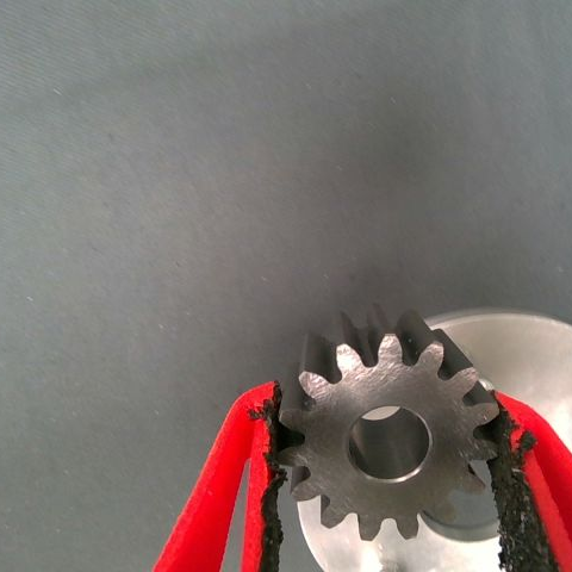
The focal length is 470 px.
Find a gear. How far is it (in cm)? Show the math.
Location: (416, 429)
Edges: (284, 424), (485, 424)
Apparent size = 485 - 284 = 201 px
True size ≈ 3.7 cm
Depth = focal length × true size / apparent size = 470 × 3.7 / 201 = 8.7 cm
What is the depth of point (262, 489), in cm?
7.3
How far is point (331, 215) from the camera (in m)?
0.144
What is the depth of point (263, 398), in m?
0.087
